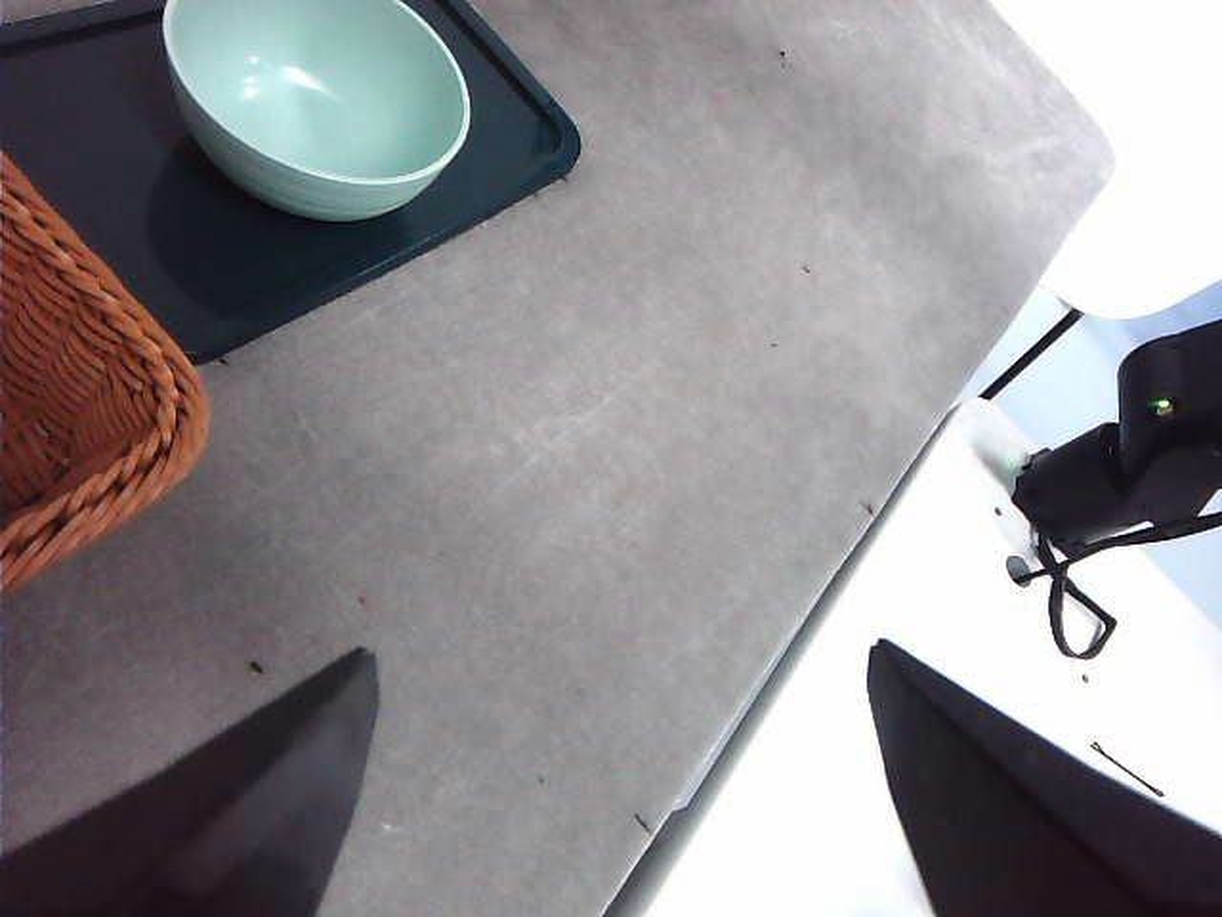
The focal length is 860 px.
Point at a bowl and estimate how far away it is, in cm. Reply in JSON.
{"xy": [329, 104], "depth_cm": 41.5}
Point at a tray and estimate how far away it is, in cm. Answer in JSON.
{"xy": [222, 266], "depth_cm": 36.0}
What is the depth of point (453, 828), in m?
0.314
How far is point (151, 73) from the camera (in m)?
0.384
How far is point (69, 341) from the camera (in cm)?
27.8
